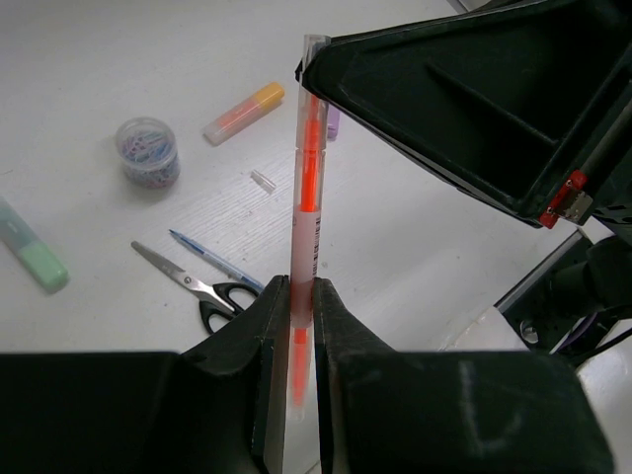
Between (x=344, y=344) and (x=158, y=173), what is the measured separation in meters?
0.376

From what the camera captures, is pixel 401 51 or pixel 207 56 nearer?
pixel 401 51

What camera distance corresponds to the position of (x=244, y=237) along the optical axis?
436 millimetres

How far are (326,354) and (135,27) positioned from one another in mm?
563

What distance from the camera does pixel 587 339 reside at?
49.9cm

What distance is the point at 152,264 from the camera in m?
0.402

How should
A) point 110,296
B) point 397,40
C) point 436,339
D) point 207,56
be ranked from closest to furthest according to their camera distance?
point 397,40 → point 110,296 → point 436,339 → point 207,56

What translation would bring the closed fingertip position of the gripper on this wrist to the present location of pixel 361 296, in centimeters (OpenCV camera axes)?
(5.6, 4.6, 29.8)

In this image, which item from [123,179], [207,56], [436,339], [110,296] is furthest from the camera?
[207,56]

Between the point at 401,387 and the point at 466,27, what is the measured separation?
0.117 m

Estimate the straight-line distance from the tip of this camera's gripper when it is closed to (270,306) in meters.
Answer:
0.042

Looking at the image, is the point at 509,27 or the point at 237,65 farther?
the point at 237,65

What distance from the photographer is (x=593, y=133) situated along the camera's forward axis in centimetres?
11.8

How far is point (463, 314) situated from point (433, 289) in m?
0.048

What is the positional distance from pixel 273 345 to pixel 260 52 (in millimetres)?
529

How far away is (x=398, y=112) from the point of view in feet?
0.386

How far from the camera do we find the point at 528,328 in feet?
1.579

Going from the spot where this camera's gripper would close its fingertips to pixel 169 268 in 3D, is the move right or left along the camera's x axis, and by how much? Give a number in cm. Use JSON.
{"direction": "left", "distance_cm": 15.1}

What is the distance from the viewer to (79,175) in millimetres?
413

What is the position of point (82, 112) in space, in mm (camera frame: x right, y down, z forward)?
(-270, -149, 437)

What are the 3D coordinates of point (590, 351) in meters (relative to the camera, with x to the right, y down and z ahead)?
(0.349, 0.140, 0.492)

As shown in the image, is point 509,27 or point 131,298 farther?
point 131,298

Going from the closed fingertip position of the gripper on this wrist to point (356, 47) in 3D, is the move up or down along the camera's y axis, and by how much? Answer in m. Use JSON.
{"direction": "up", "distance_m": 0.072}

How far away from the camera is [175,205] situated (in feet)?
1.405

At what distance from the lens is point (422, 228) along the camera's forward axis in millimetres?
497

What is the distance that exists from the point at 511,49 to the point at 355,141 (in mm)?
405

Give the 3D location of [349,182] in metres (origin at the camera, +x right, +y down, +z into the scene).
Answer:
(0.039, -0.077, 0.493)
